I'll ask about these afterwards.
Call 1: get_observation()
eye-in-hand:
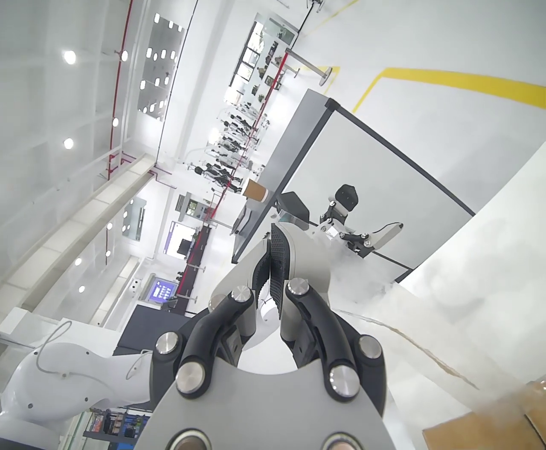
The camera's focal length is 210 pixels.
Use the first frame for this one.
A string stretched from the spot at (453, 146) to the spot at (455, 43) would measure 88.4cm.
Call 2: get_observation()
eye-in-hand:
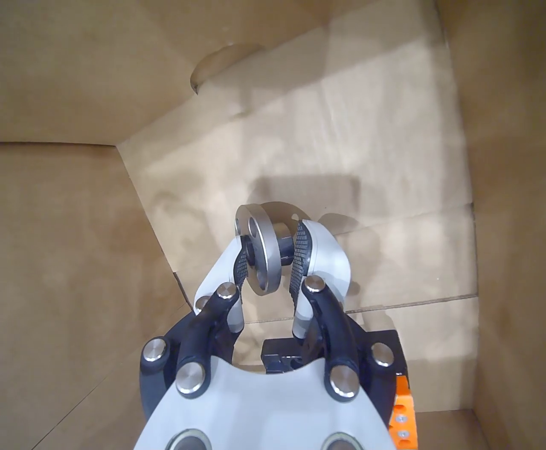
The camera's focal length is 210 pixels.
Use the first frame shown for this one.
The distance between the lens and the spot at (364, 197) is 73.7cm.
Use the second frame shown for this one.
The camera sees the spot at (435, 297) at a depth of 14.0cm.
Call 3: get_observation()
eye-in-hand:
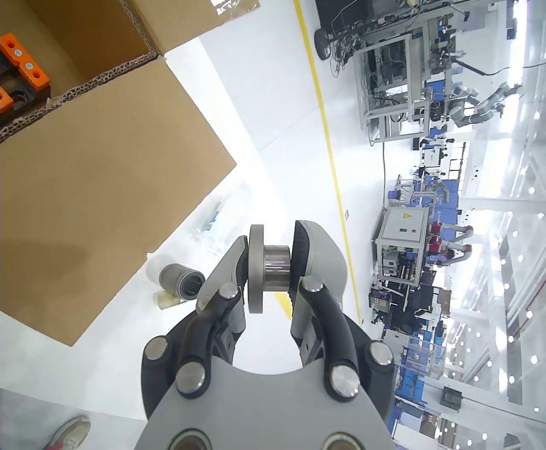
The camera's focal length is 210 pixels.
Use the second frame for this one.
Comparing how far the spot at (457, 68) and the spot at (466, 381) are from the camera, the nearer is the spot at (457, 68).
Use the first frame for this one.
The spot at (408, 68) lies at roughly 158.7cm from the camera.
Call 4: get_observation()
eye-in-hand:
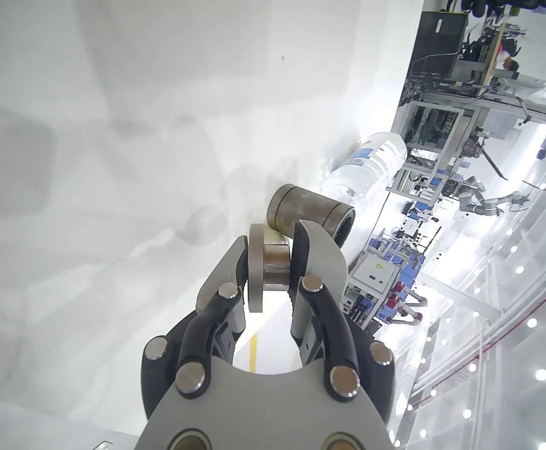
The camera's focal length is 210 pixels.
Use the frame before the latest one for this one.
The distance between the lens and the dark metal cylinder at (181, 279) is 32.5cm.
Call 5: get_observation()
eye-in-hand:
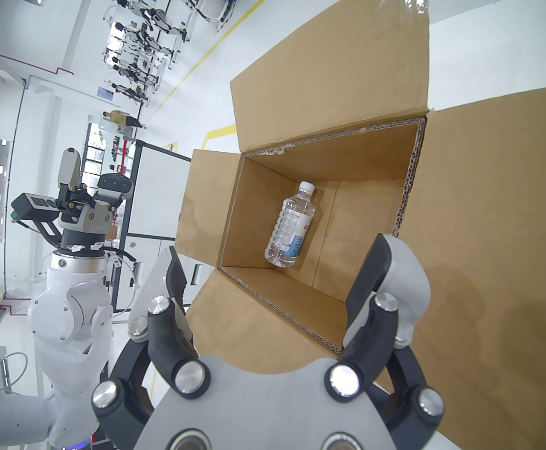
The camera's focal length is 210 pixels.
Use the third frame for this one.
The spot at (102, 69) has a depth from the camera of 21.8cm.
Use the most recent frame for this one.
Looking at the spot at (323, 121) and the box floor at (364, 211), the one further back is the box floor at (364, 211).
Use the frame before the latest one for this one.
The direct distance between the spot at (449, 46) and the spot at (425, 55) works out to 19.7cm.
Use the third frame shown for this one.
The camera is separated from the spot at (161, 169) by 18.5cm.
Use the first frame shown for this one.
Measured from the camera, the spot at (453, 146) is 108.1cm away.
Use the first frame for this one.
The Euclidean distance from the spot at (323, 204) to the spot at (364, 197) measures 14.8cm.
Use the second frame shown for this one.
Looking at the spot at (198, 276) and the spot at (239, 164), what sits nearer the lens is the spot at (239, 164).
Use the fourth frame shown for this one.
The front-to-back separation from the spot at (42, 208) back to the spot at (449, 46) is 156.1cm.
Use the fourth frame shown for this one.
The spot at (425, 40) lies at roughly 172.3cm from the camera.
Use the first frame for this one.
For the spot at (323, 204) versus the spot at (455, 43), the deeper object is the spot at (455, 43).
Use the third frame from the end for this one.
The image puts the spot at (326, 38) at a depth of 197.6cm.
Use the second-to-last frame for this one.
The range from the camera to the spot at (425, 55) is 179.8cm.
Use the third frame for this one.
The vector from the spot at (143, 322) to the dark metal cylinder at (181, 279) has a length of 10.7cm.
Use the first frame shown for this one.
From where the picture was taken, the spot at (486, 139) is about 93.3cm away.
